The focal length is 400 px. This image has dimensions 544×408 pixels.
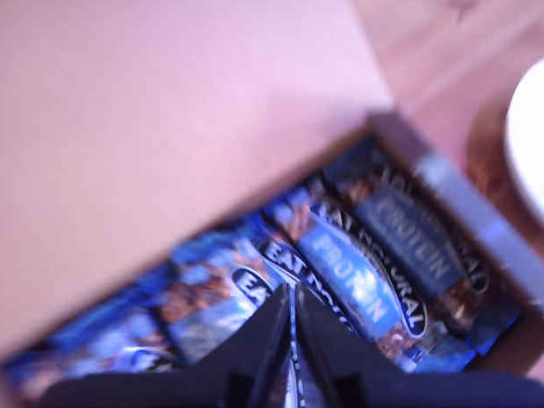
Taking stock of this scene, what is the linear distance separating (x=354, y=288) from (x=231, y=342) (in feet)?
0.424

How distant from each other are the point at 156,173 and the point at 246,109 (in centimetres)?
5.1

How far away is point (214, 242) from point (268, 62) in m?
0.090

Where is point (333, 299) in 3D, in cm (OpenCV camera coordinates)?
(3.2, 4.9, 20.6)

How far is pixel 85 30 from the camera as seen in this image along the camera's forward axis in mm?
159

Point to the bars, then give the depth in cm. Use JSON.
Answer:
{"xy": [291, 331], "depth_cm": 11.7}

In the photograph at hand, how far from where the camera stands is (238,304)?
182mm

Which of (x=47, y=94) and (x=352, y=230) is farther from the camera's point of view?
(x=352, y=230)

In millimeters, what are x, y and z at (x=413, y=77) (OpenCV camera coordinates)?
(124, -111, 351)

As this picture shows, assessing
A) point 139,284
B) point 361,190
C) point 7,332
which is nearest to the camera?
point 7,332

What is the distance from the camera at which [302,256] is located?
213mm

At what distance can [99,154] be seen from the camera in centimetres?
16.3

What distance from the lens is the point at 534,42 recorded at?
0.385 meters

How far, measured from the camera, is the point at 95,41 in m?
0.160

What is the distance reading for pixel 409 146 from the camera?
0.212 meters

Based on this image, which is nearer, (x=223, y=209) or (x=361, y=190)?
(x=223, y=209)

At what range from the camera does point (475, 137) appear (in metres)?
0.335

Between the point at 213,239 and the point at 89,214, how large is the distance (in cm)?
5.6
